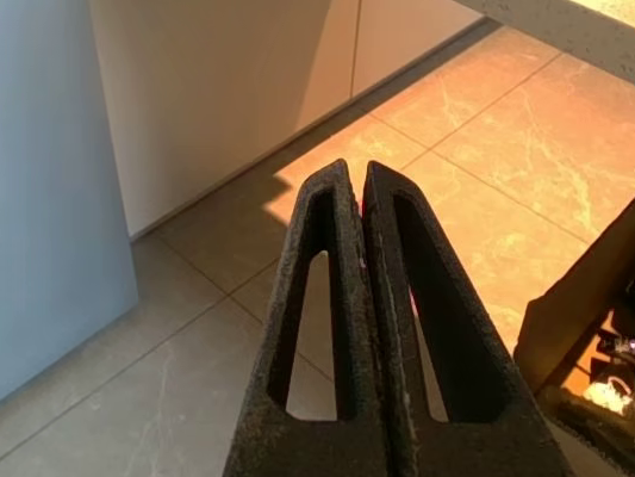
depth reading for point (486,225) (cm):
160
range point (246,147) to the floor at (100,472) (cm):
65
range delta point (246,147) minus point (567,335) (cm):
31
camera range to point (394,62) (cm):
175
less depth (point (620,41) vs point (29,372)):
point (620,41)
